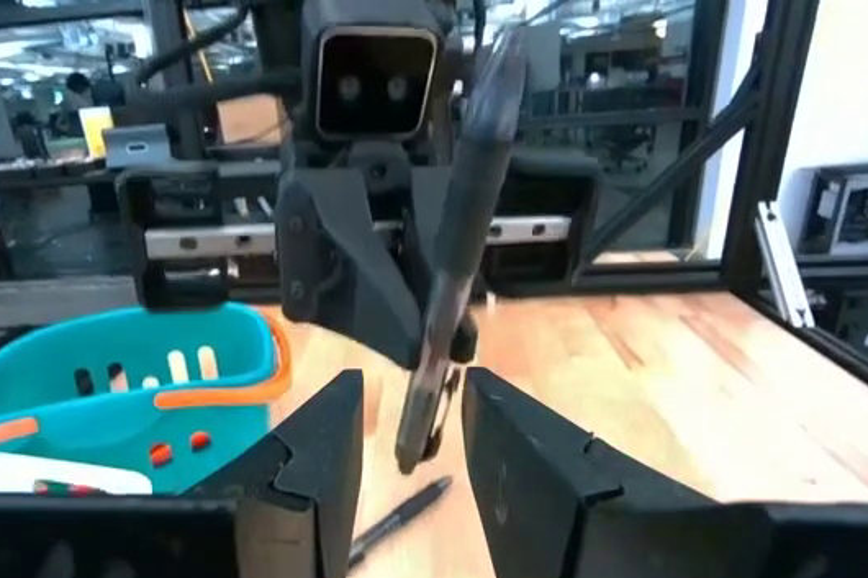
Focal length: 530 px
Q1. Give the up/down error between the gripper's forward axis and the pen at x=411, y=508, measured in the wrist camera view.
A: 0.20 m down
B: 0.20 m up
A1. A: 0.20 m down

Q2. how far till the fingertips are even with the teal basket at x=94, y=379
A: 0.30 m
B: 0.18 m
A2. A: 0.30 m

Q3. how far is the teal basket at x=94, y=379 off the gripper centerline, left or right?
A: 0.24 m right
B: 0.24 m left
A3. B: 0.24 m left

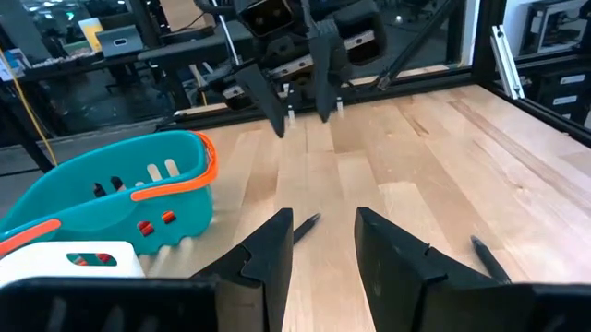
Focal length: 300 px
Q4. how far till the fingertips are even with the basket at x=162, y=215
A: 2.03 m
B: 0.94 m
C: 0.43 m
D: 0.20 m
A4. D: 0.20 m

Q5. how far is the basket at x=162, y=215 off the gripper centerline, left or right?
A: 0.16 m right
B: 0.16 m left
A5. B: 0.16 m left

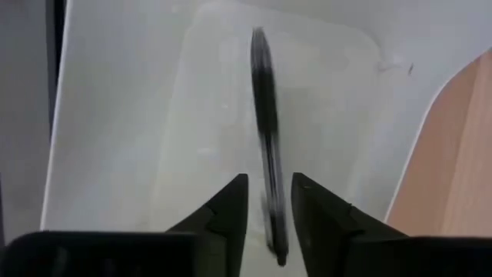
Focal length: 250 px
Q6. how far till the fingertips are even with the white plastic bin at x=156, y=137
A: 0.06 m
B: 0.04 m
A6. A: 0.06 m

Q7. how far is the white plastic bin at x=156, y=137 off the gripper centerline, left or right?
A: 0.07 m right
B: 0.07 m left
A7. B: 0.07 m left

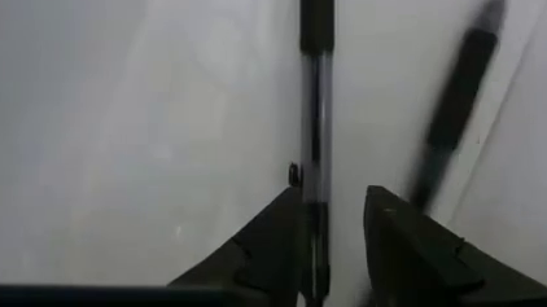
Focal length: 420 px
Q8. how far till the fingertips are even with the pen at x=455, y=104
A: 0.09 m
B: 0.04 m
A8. B: 0.04 m

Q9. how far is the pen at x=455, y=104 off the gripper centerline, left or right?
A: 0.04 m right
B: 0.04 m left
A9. A: 0.04 m right

